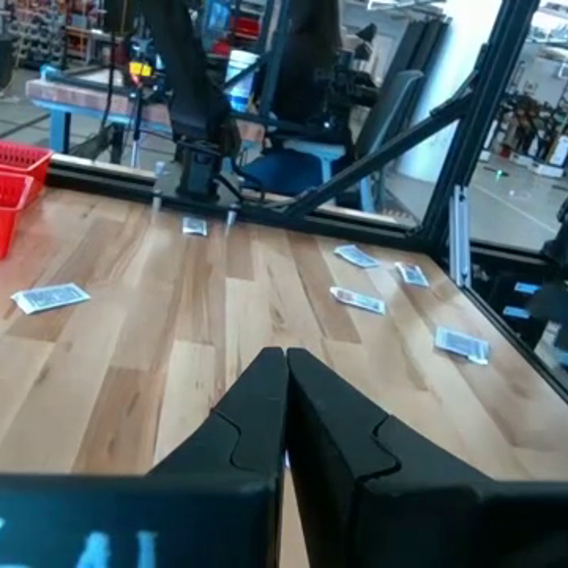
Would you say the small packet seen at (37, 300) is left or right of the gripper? I'm going with left.
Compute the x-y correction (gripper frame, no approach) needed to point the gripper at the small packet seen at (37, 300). The gripper should go 7.7 in to the left and 4.2 in down.
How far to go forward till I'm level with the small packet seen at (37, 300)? Around 12.6 in to go.
